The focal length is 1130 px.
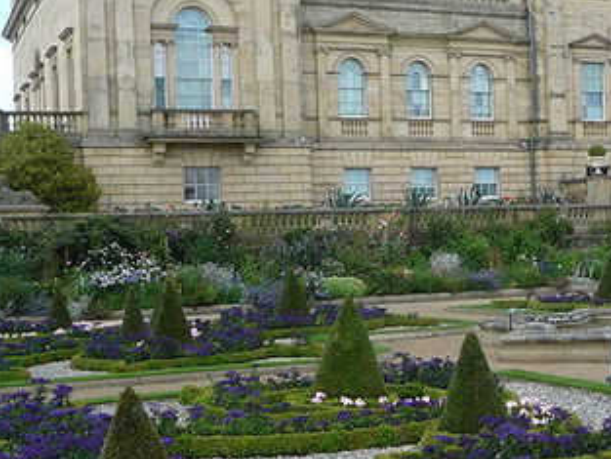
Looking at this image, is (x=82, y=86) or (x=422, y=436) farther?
(x=82, y=86)

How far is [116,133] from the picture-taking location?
3189cm

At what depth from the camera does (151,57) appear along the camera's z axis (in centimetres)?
3252

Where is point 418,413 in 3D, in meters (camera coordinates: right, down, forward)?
(1.08, 1.74, 10.69)

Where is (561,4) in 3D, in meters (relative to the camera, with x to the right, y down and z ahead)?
(8.46, -7.44, 37.07)

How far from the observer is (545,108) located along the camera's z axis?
36947 mm

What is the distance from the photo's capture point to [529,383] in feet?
42.9

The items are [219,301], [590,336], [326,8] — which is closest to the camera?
[590,336]

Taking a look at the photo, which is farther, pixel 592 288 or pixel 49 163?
pixel 49 163

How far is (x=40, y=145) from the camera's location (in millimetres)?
29188

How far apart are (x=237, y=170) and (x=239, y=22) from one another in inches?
170

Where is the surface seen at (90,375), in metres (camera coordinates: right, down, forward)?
(-2.63, 1.81, 14.33)

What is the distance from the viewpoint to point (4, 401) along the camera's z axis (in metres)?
12.4

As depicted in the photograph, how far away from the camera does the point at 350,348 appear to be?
1162 cm

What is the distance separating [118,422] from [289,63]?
27732 millimetres

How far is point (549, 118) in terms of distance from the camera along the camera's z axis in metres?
36.9

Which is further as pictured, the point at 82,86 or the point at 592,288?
the point at 82,86

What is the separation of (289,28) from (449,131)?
6.33 metres

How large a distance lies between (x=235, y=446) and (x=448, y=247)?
765 inches

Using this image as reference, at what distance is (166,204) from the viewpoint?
32013mm

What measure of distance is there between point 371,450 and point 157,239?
17.4m

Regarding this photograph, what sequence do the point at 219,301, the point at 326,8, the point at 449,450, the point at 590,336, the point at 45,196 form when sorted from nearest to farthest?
the point at 449,450 < the point at 590,336 < the point at 219,301 < the point at 45,196 < the point at 326,8

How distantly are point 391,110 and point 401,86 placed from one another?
87 cm
